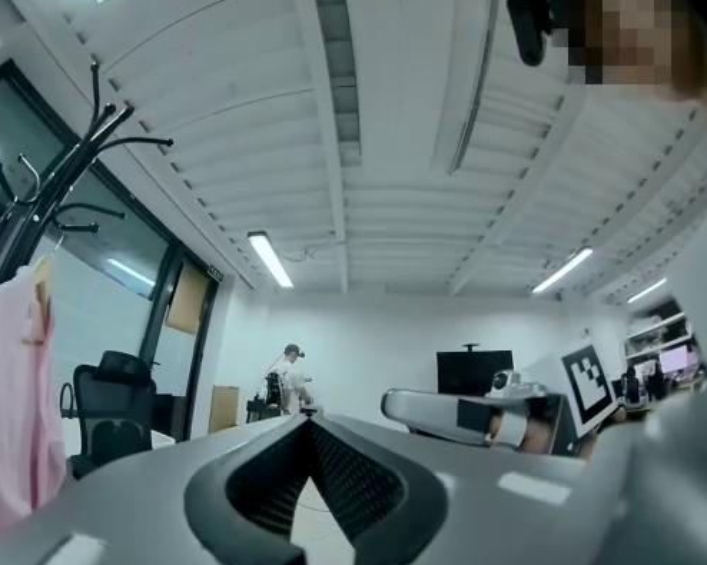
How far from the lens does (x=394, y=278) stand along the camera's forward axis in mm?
3670

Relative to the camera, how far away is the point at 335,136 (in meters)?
1.395

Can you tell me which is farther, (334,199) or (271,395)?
(271,395)

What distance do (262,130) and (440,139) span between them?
4.218ft

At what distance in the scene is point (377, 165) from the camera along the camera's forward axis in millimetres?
1512

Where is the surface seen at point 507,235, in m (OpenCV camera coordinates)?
(1.756, -0.568, 2.300)

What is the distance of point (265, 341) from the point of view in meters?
3.233

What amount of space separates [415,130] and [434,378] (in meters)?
3.116

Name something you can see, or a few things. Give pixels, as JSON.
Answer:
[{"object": "rack", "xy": [75, 165]}]

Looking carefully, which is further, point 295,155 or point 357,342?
point 357,342

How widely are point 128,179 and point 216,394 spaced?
268.7 centimetres

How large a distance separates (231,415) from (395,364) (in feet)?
8.592

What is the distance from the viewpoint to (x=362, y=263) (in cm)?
326.5

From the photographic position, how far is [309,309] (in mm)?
3526

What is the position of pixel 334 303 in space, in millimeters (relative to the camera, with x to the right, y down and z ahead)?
(-319, 356, 3586)

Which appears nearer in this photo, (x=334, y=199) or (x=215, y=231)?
(x=334, y=199)

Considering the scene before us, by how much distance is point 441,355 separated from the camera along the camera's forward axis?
2.902 metres

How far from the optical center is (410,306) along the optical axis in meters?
3.607
